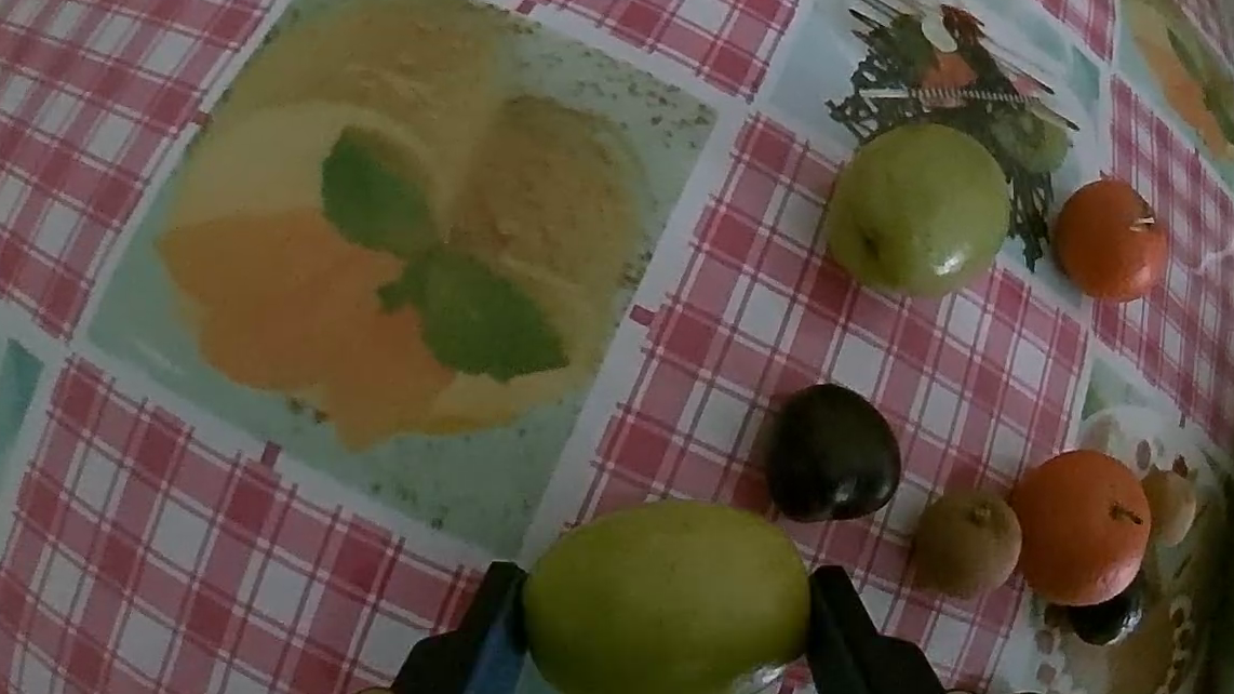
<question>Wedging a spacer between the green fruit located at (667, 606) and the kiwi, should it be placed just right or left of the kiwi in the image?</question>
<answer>left</answer>
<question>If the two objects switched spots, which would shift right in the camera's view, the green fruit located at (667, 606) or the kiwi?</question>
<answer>the green fruit</answer>
